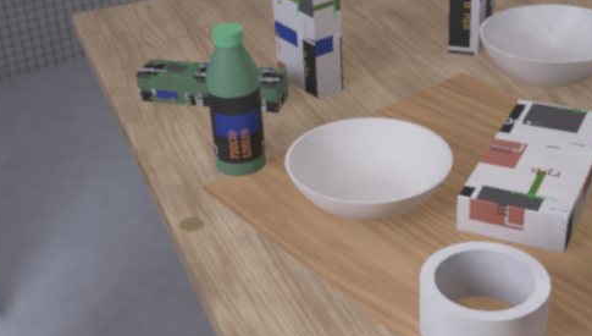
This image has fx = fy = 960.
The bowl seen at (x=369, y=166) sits 97 cm from the camera.
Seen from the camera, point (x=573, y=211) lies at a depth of 85 cm.
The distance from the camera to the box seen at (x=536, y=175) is 89 cm.
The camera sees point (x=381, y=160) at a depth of 97 cm.
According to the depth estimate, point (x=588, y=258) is 84 cm from the camera.
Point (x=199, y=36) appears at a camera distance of 130 cm.
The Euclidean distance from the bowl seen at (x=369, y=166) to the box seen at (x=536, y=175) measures 17 cm.
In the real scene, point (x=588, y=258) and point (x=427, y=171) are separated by 17 cm, point to point.
